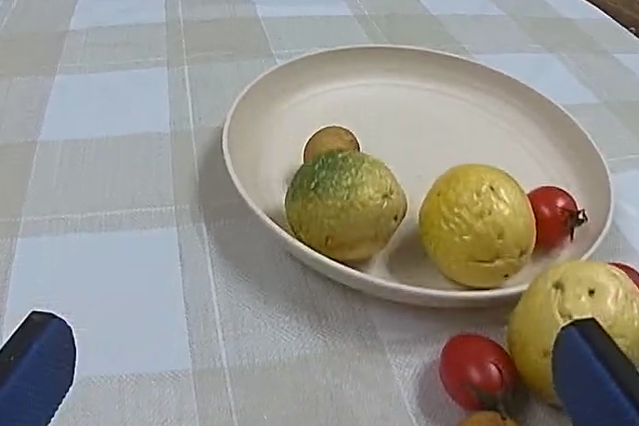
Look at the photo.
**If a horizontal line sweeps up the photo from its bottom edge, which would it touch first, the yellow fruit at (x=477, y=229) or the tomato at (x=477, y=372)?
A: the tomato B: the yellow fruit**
A: the tomato

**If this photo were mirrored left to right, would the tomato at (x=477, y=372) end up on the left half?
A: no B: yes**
B: yes

